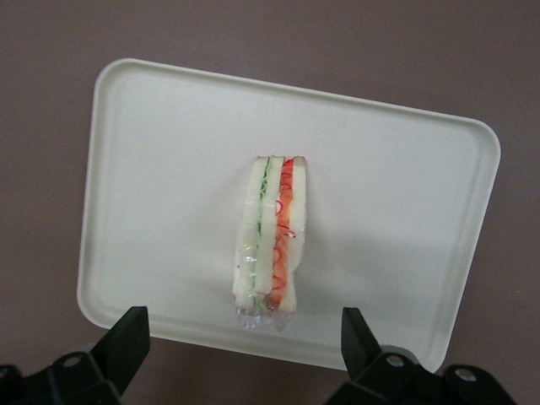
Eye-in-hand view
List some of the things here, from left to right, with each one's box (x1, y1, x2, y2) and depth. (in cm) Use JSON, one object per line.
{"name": "white plastic tray", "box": [78, 59, 500, 371], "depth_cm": 30.9}
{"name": "wrapped sandwich", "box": [233, 156, 305, 330], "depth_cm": 25.3}

